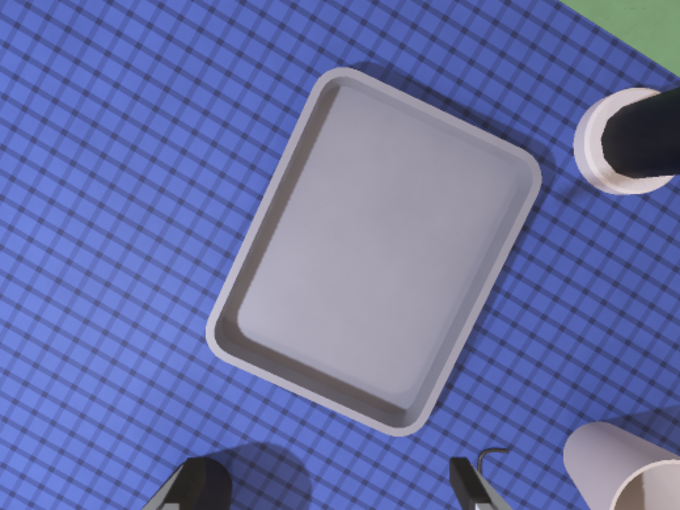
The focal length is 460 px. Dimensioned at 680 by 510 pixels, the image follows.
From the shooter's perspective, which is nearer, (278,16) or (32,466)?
(278,16)

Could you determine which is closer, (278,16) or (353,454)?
(278,16)

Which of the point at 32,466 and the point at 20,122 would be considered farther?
the point at 32,466

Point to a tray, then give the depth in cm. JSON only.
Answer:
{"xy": [372, 252], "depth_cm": 41.5}

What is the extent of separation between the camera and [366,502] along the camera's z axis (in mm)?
439

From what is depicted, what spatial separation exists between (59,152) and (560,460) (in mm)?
537

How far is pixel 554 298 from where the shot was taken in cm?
42.7

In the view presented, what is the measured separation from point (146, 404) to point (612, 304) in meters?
0.437

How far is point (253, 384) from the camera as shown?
0.426 meters

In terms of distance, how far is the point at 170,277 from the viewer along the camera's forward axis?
16.32 inches

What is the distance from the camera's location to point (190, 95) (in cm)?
40.1

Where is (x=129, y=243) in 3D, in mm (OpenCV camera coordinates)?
(-190, -11, 411)

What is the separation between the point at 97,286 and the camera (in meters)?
0.413

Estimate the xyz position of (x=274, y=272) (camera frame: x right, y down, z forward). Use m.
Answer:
(-0.059, 0.015, 0.414)

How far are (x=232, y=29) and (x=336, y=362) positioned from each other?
0.309 metres

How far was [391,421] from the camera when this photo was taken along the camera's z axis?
0.411m

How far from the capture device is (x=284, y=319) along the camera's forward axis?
418 mm
